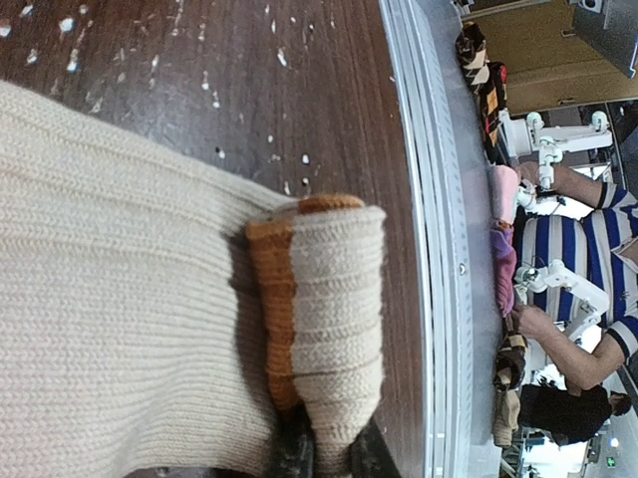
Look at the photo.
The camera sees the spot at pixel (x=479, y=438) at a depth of 13.9 inches.
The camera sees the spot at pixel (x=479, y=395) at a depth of 13.4 inches.
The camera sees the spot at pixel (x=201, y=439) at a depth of 2.7 inches.
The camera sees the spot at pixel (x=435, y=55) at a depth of 11.8 inches.
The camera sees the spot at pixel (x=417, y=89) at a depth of 9.3 inches.
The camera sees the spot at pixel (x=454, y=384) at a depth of 9.7 inches.
